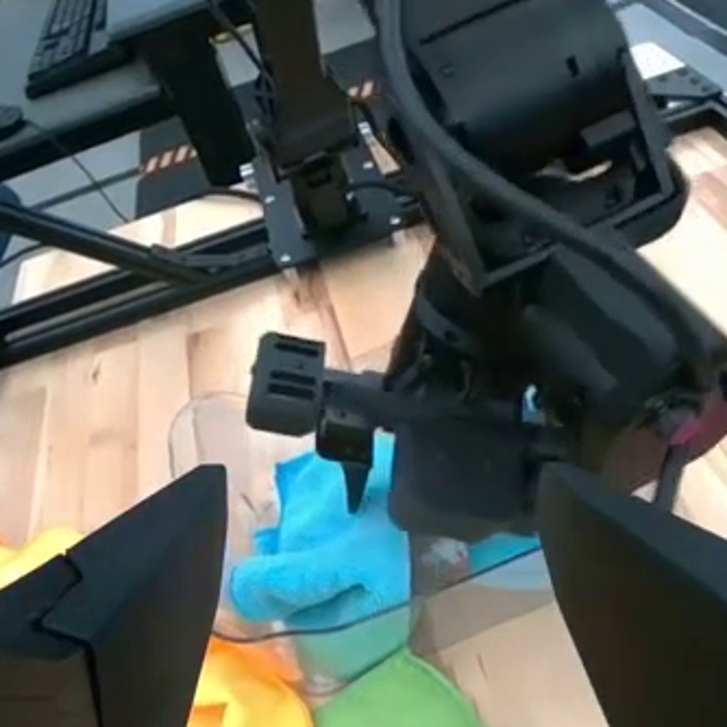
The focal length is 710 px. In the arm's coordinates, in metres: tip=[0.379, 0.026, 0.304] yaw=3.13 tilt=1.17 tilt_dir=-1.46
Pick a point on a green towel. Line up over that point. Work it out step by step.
Green towel: pixel (403, 715)
Spot straight below the gripper: below the picture
Gap right in the picture ≈ -0.056 m
Gap up in the picture ≈ 0.074 m
Picture right, in the arm's axes = (cos(yaw), sin(yaw)) = (cos(3.13), sin(3.13)) = (-1.000, 0.012)
Picture up, in the arm's axes = (-sin(yaw), cos(yaw)) = (-0.012, -1.000)
Move = gap right * picture right + gap up * picture up = -0.056 * (-1.000, 0.012) + 0.074 * (-0.012, -1.000) = (0.055, -0.075) m
Goal = tip + move = (0.379, 0.026) + (0.055, -0.075) = (0.434, -0.049) m
Distance to move = sqrt(0.055^2 + (-0.075)^2) = 0.093 m
Lined up already (within 0.02 m)? 0.093 >= 0.02, so no
